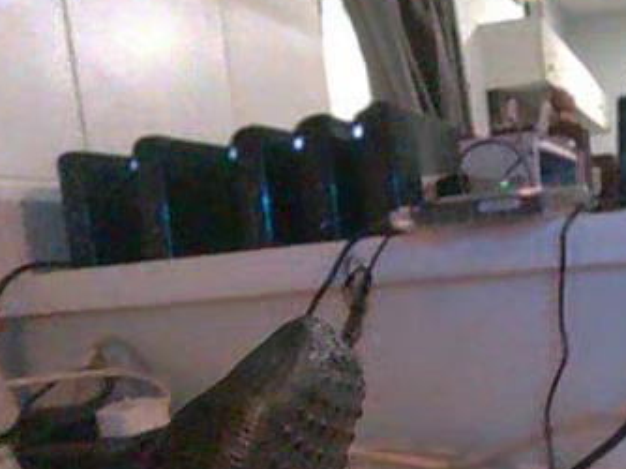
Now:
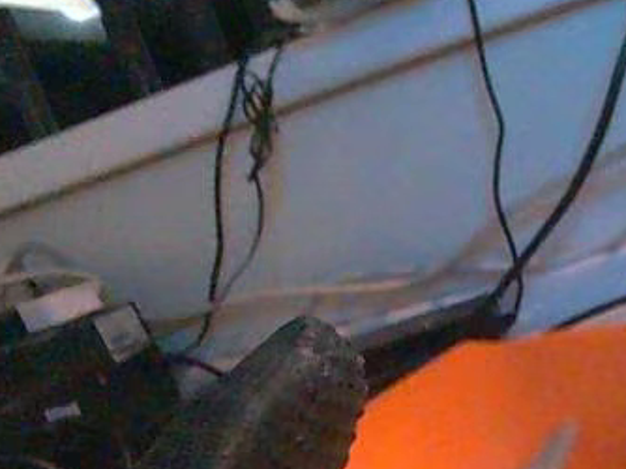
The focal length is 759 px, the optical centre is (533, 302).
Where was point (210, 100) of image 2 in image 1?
[315, 264]
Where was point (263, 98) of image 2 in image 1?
[363, 283]
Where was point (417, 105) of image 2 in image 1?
[494, 313]
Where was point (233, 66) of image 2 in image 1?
[341, 242]
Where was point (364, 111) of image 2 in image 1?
[447, 306]
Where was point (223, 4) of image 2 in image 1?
[343, 176]
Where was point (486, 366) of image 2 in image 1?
out of view
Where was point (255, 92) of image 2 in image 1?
[357, 274]
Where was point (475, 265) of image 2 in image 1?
[512, 464]
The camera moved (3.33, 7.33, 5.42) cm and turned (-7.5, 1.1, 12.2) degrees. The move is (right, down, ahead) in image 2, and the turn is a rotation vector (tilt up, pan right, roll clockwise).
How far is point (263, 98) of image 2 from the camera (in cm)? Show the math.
In image 1: (363, 283)
Lens distortion: small
Without the rotation = (363, 283) rotated by (7.5, -1.1, -12.2) degrees = (335, 222)
Shift in y = 222 − 98 = 124 px
Pixels from centre = 222 − 302 = -80 px
Depth = (focal length × move down − pixels from centre × move ahead) / shift = (759 × 7.33 − (-80) × 5.42) / 124 = (5563.47 − (-433.6)) / 124 = 5997.07 / 124 = 48.4 cm
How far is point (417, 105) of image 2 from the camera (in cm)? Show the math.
In image 1: (494, 313)
Lens distortion: small
Without the rotation = (494, 313) rotated by (7.5, -1.1, -12.2) degrees = (472, 224)
Shift in y = 224 − 105 = 119 px
Pixels from centre = 224 − 302 = -78 px
Depth = (focal length × move down − pixels from centre × move ahead) / shift = (759 × 7.33 − (-78) × 5.42) / 119 = (5563.47 − (-422.76)) / 119 = 5986.23 / 119 = 50.3 cm
